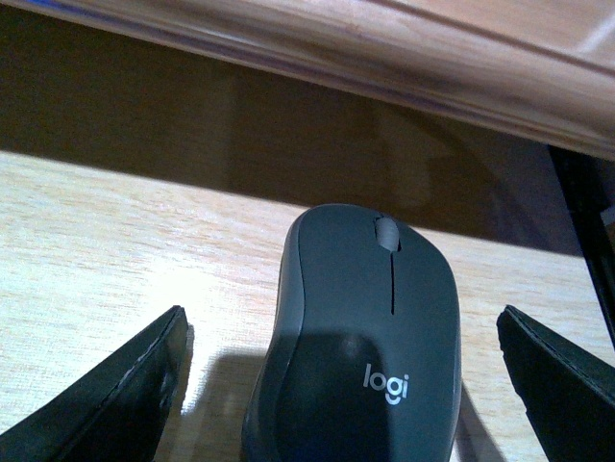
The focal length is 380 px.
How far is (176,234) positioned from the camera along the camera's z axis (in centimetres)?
12.7

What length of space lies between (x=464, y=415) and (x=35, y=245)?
0.14 m

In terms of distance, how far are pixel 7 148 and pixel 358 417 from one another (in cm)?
13.6

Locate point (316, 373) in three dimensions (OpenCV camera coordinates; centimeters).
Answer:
(0.2, 3.1, 8.7)

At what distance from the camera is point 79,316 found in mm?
107

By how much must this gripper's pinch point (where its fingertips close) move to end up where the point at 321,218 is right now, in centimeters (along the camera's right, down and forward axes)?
(-0.4, -2.8, 1.7)

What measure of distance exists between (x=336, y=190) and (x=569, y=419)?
0.337 feet

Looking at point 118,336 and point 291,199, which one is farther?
point 291,199

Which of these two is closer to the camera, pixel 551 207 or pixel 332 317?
pixel 332 317

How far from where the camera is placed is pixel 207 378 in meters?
0.11

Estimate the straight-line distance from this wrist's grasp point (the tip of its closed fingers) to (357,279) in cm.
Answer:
1.2

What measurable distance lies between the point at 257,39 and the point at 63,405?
0.265 ft

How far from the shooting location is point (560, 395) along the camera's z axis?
7.9 cm

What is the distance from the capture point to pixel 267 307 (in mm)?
123

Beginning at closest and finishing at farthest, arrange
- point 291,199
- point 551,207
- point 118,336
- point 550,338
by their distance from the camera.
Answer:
point 550,338
point 118,336
point 291,199
point 551,207

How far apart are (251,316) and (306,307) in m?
0.03

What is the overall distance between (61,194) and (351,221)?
9.3cm

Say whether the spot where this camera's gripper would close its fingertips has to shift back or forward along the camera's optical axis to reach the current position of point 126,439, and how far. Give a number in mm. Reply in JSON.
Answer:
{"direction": "back", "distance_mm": 27}

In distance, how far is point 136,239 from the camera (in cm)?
12.2

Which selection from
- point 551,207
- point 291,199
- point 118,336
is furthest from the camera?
point 551,207

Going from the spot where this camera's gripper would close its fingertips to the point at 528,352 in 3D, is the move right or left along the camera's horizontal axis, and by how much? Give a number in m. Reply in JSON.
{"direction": "right", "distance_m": 0.044}

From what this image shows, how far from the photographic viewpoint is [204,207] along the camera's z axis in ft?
0.44

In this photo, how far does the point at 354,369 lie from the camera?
8.9cm

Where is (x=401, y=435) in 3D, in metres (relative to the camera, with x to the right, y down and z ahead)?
(0.021, 0.045, 0.085)

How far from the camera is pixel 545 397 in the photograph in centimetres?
8.3

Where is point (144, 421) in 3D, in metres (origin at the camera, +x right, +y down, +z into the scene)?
(-0.034, 0.039, 0.080)

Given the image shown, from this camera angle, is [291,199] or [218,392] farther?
[291,199]
